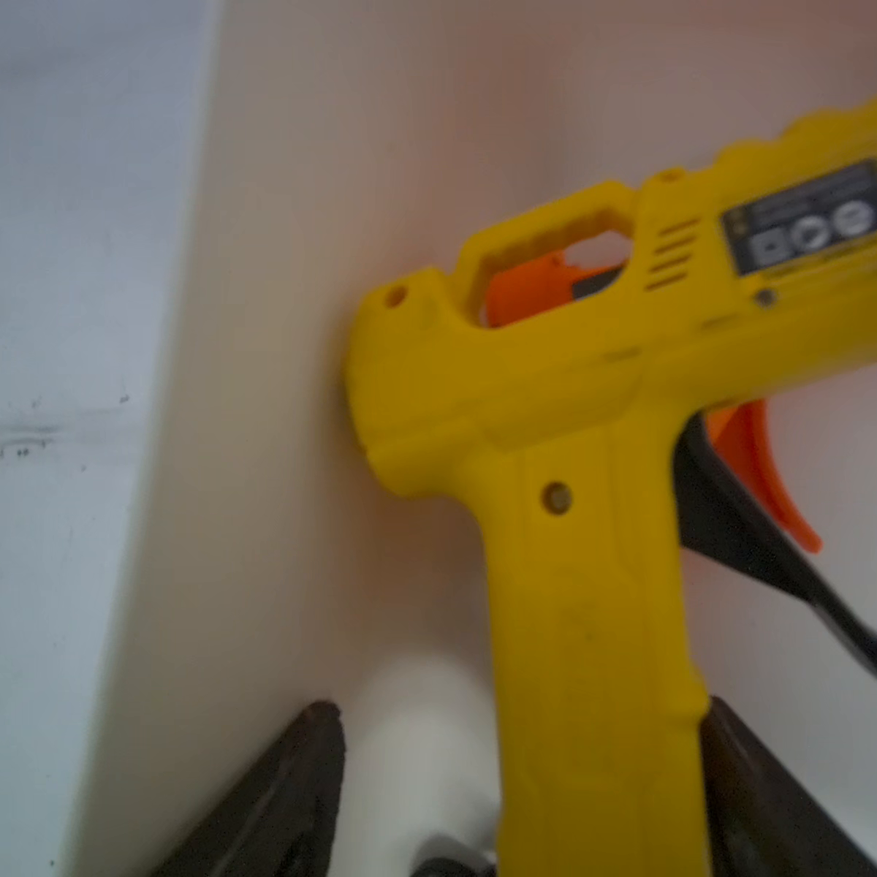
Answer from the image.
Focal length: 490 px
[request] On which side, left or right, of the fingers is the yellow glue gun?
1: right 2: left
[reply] 1
